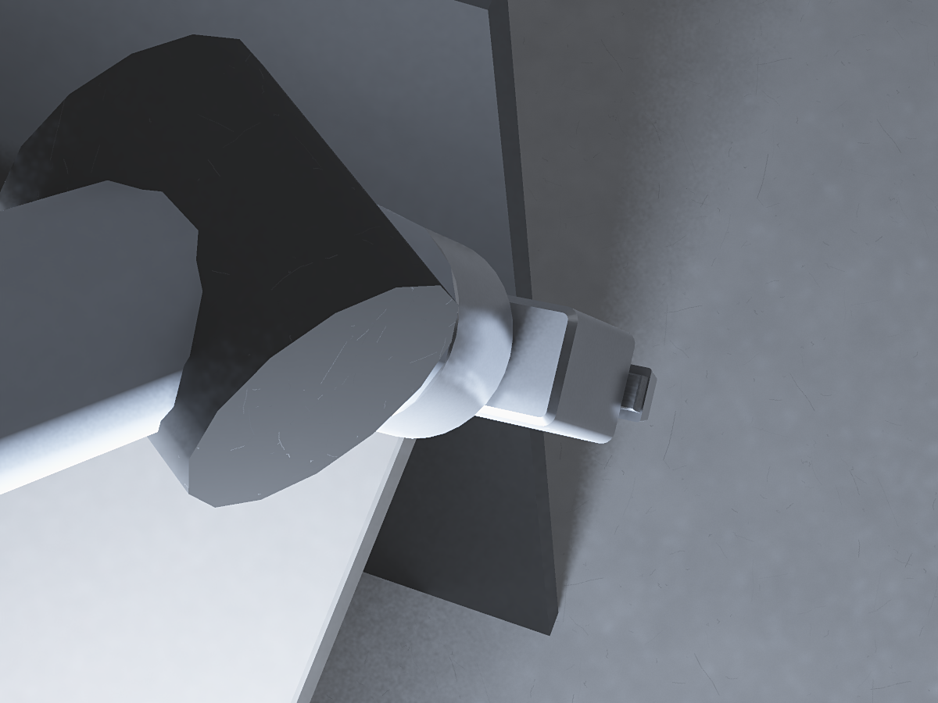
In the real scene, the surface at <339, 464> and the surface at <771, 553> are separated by 79 centimeters, point to point.
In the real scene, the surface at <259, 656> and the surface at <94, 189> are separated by 48 centimeters, point to point.
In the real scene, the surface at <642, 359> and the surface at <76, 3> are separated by 88 centimeters, point to point.
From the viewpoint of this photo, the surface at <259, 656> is 98 centimeters away.
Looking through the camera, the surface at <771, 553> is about 173 centimeters away.
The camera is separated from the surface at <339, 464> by 101 centimeters.
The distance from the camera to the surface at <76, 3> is 100 centimeters.
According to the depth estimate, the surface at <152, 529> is 100 centimeters from the camera.
